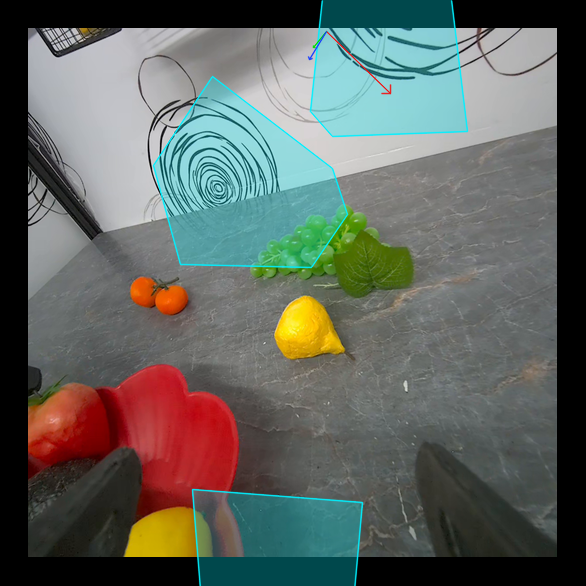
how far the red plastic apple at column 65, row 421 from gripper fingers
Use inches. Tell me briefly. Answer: Approximately 8.8 inches.
